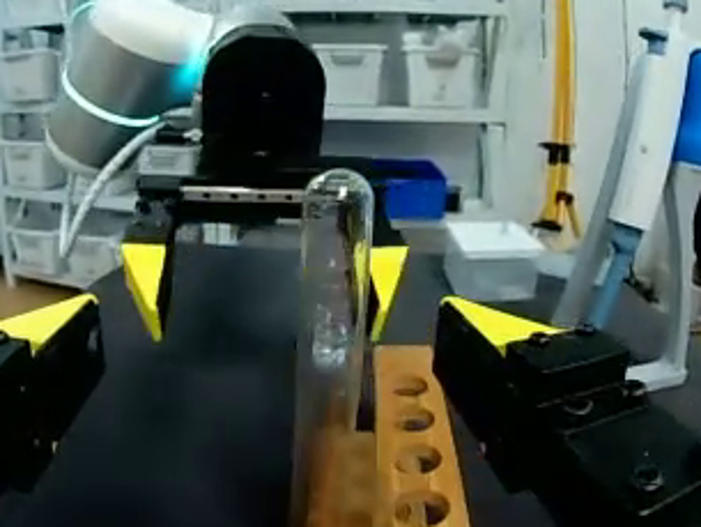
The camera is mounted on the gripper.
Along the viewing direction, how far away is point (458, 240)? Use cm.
58.9 cm

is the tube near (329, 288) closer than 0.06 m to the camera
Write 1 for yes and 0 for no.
0

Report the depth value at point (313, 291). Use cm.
13.1 cm

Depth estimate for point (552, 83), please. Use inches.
87.0 in

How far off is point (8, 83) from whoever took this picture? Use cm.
170.1 cm

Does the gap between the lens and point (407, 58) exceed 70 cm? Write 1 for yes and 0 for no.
1

